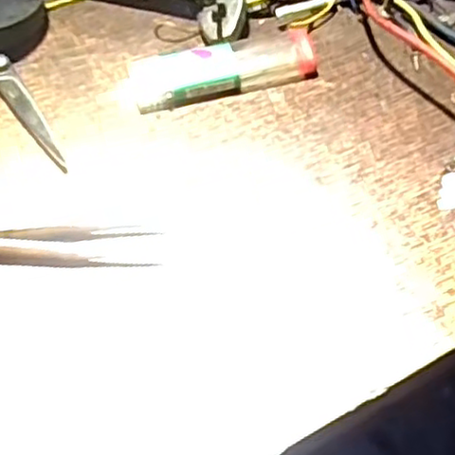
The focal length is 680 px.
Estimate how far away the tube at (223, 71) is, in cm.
30.3
